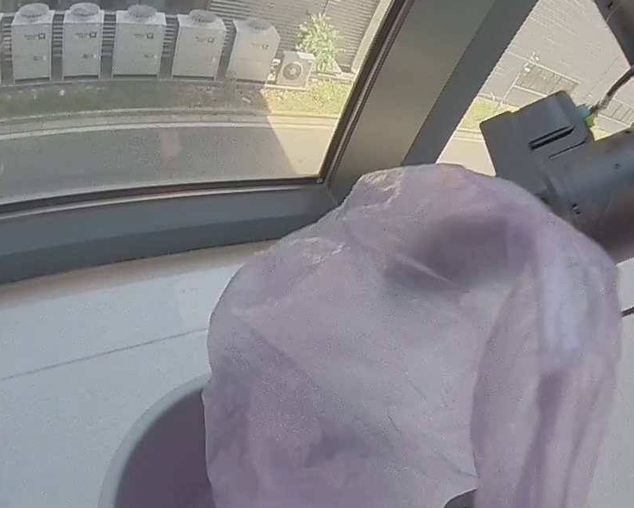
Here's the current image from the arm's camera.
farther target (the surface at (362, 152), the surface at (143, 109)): surface at (362, 152)
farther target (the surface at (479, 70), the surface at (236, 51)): surface at (236, 51)
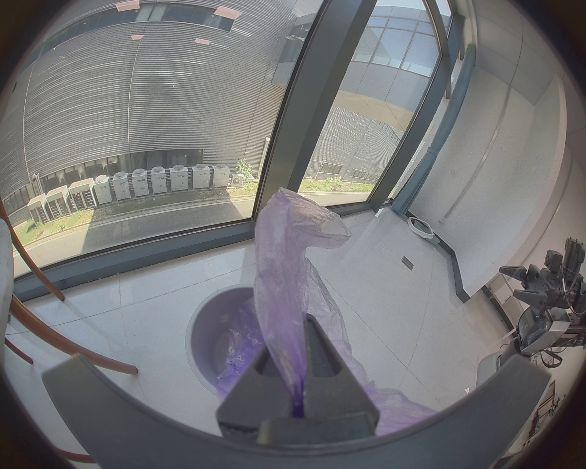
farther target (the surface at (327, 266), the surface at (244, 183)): surface at (327, 266)
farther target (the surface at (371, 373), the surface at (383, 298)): surface at (383, 298)
